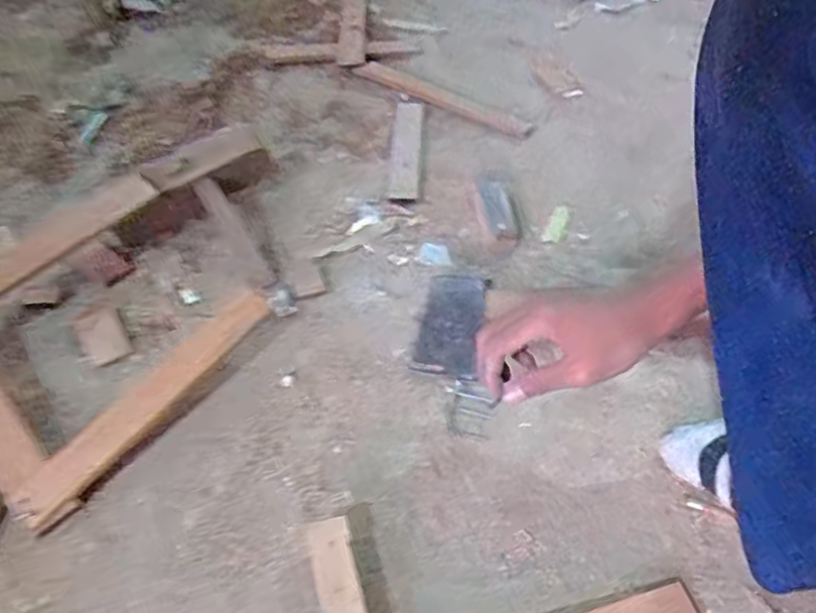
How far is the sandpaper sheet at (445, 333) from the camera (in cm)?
62.4
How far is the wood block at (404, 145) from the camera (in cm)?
82.2
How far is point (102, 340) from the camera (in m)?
0.607
